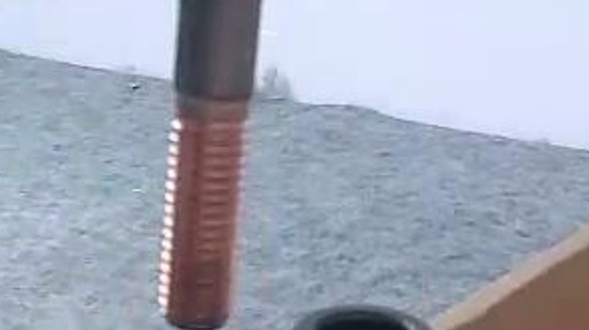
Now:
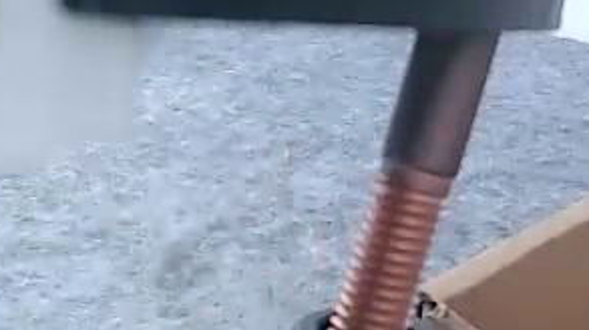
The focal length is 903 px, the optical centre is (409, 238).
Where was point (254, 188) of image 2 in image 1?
[157, 307]
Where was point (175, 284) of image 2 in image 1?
out of view
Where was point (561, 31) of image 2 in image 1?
[466, 125]
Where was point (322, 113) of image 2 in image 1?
hidden
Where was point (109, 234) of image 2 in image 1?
out of view
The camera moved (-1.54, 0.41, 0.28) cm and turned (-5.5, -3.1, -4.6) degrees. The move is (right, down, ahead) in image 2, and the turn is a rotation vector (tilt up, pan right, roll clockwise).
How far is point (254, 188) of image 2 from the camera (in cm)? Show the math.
Match in image 1: (157, 307)
Lens distortion: small
Without the rotation = (157, 307) rotated by (5.5, 3.1, 4.6) degrees = (208, 202)
Disparity in x = 208 − 254 = -46 px
Pixels from centre = 208 − 409 = -201 px
Depth = (focal length × move right − pixels from centre × move ahead) / disparity = (903 × (-1.54) − (-201) × 0.28) / (-46) = (-1390.62 − (-56.28)) / (-46) = -1334.34 / (-46) = 29.0 cm
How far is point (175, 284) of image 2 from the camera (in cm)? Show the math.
Match in image 1: out of view, so can't triangulate
Estimated depth ≈ 24.6 cm
